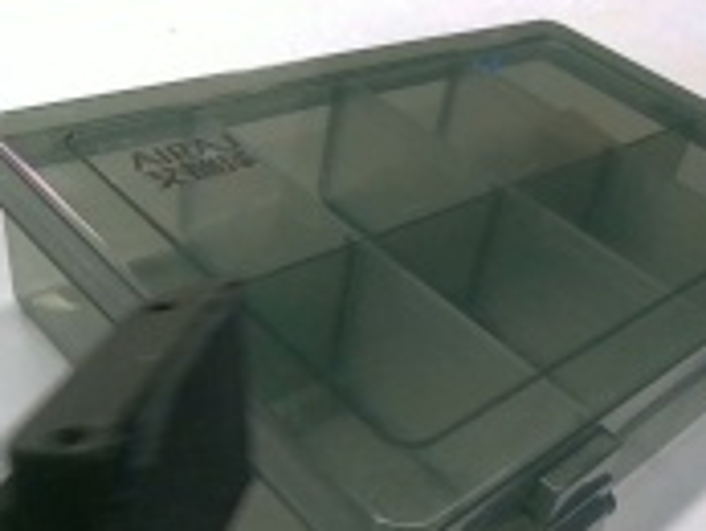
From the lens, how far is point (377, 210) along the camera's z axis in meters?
0.206

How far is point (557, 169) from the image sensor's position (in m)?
0.235

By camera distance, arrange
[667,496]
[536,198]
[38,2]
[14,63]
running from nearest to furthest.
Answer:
[667,496] → [536,198] → [14,63] → [38,2]

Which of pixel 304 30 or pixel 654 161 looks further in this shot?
pixel 304 30

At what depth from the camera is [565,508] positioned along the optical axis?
14.9cm

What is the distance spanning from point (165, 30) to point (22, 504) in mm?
319

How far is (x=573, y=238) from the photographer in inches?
7.99

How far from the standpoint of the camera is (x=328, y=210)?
204 millimetres

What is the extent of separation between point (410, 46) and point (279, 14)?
137mm

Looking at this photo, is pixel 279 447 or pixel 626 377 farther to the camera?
pixel 626 377

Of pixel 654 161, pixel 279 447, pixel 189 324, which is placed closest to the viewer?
pixel 189 324

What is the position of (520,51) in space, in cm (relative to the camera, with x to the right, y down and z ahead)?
(5.7, -7.2, 29.9)

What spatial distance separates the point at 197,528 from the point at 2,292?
0.159 metres

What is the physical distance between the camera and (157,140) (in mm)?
208

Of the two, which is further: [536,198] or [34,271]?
[536,198]

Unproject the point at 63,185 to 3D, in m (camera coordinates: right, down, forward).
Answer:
(-0.059, -0.016, 0.191)

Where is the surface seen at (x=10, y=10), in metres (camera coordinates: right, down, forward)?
(-0.126, -0.094, 0.352)

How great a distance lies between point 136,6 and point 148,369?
0.327 m

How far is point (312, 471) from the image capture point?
0.135 metres

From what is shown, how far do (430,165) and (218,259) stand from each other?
0.069m

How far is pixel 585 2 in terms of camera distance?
487mm

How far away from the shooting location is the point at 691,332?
0.184m

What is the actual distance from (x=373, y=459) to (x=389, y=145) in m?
0.110
